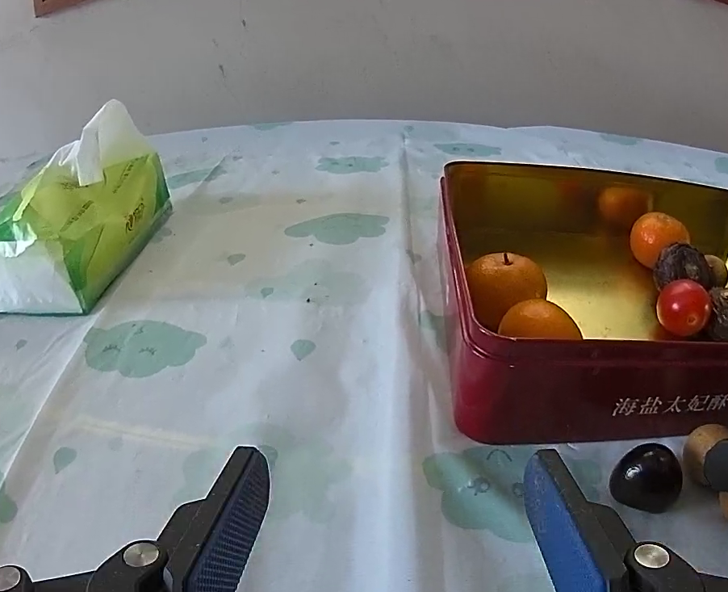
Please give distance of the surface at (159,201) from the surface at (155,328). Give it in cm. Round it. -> The distance is about 13 centimeters.
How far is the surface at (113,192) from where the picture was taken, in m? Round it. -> It's 0.29 meters away.
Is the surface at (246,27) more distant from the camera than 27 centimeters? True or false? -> true
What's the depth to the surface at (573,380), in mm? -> 157 millimeters or so.
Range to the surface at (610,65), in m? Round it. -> The camera is 0.58 meters from the surface at (610,65).
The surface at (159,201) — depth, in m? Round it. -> It's about 0.34 meters away.
